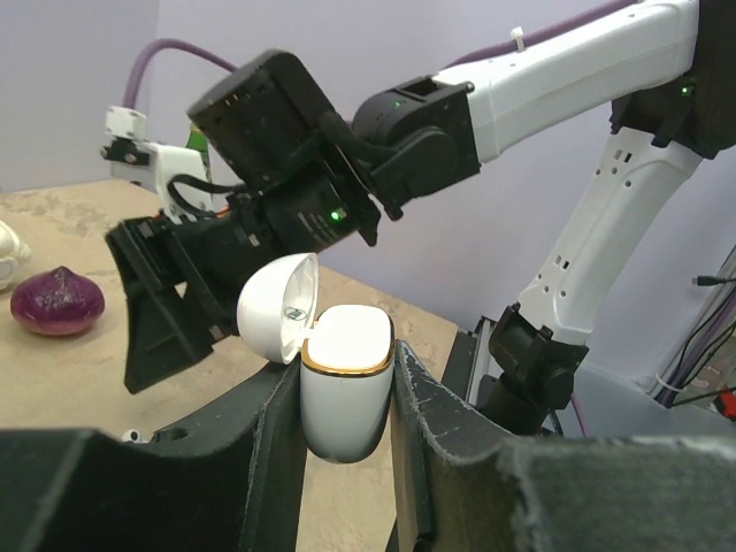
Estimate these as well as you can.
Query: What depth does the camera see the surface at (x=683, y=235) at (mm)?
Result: About 643 millimetres.
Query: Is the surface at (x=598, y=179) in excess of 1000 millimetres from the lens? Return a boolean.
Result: false
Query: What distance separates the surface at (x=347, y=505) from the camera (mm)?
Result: Maybe 370 millimetres.
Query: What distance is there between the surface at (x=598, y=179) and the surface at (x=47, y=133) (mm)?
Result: About 780 millimetres.
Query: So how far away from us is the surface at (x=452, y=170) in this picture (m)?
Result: 0.28 metres, roughly.
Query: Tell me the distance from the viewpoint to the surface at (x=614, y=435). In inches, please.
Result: That's 23 inches.
